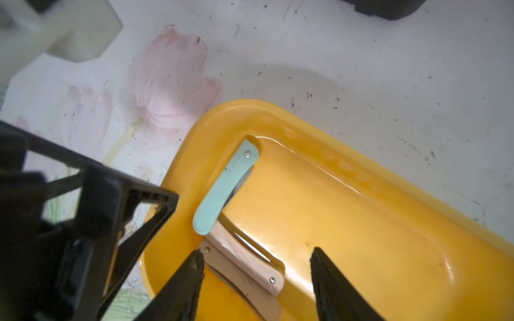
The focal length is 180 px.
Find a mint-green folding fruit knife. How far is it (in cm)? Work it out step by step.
Position in the image: (222, 188)
Endpoints: (195, 231), (254, 144)
Size in the image = √((254 − 195)² + (231 − 144)²) = 105 px
Actual size ≈ 9.9 cm
Depth = focal length × actual size ÷ size in the image = 180 × 9.9 ÷ 105 = 17.0 cm
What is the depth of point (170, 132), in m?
0.205
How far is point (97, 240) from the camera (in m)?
0.069
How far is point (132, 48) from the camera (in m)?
0.215
